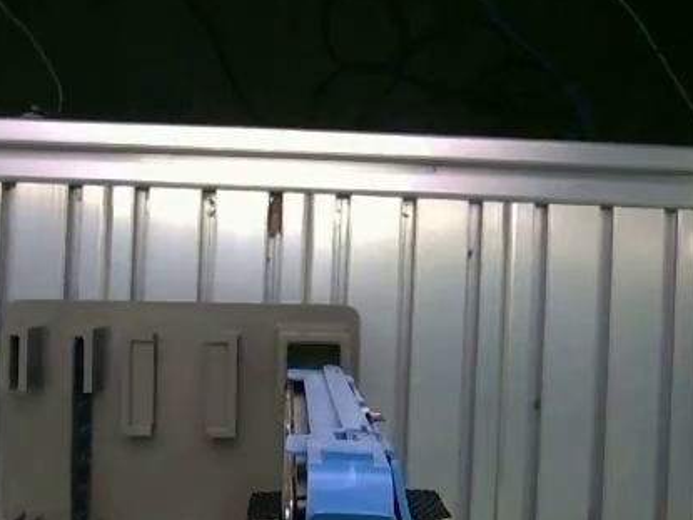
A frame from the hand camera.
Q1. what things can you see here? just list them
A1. ridged metal surface, grey-brown panel with slots, blue gripper part, some thin cables

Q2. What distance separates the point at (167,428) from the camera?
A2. Close to 37.5 cm.

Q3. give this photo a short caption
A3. a blue gripper part at a slotted panel on a ridged metal surface.

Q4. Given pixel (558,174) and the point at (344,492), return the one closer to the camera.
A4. The point at (344,492), I think.

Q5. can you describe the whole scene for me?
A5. a blue mechanical part, likely the gripper, reaches in from the bottom over a grey-brown panel with rectangular slots. the panel sits against a shiny ridged metal surface with a rail along its top. beyond the rail it's very dark, with a few thin cables faintly showing.

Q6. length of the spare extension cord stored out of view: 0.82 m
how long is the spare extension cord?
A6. 0.82 m

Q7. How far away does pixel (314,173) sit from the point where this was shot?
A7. Roughly 39.6 cm.

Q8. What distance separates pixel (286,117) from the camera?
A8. 121.9 cm, roughly.

